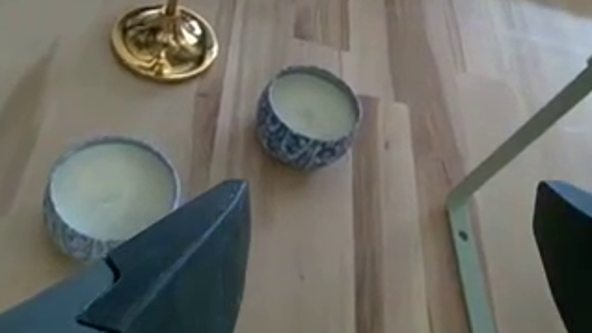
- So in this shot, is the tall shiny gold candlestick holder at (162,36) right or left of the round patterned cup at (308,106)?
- Left
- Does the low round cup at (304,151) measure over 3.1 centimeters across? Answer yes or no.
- Yes
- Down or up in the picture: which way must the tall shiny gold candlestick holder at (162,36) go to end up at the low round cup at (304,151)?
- Down
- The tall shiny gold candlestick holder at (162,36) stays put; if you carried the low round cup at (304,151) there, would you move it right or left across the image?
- Left
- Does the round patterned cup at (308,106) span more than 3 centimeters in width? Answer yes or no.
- Yes
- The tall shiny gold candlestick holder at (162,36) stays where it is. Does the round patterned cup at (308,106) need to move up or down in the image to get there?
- Up
